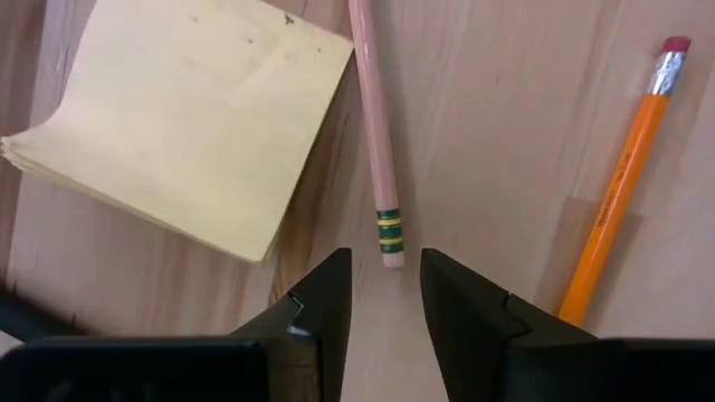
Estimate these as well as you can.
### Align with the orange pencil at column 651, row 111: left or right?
Right

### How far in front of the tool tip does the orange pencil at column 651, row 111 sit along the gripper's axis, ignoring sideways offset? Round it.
~3 centimetres

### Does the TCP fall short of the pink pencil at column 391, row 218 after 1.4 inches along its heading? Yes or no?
No

